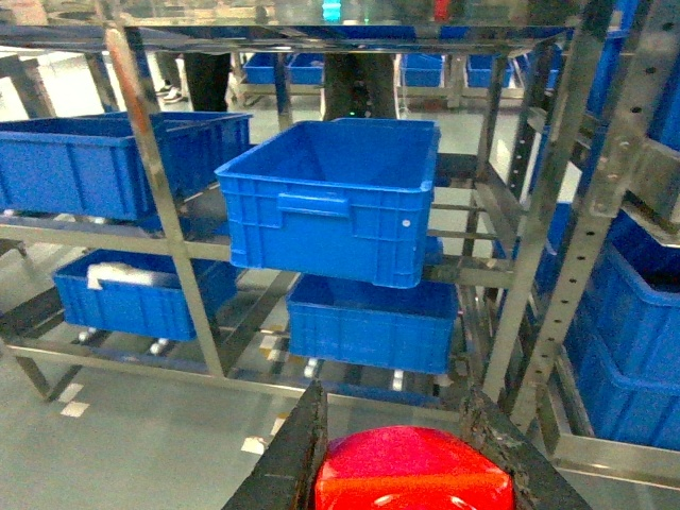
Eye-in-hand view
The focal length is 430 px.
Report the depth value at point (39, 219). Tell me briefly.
The range from the camera to point (39, 219) is 36.3 inches.
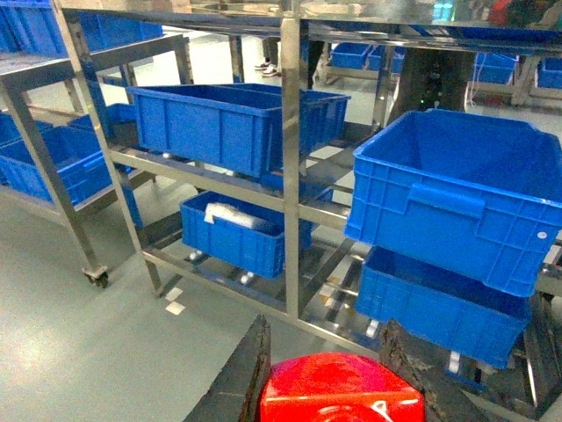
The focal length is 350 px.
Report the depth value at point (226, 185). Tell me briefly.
The range from the camera to point (226, 185) is 35.0 inches.
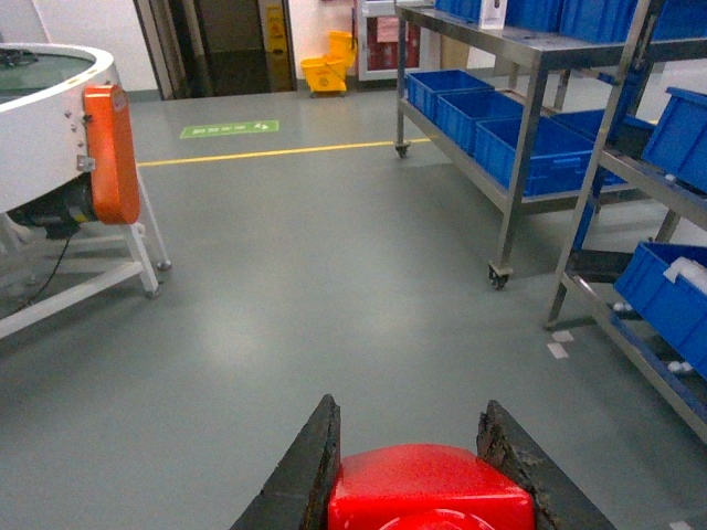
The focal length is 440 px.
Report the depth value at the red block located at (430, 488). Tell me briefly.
The range from the camera to the red block located at (430, 488) is 2.8 inches.
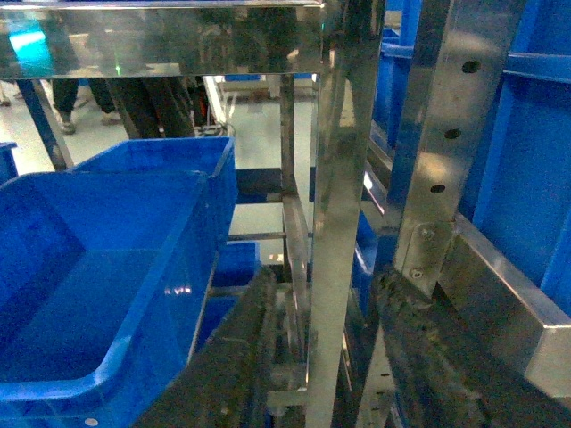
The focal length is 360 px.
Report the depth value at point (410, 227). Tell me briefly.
The range from the camera to point (410, 227) is 12.7 inches.
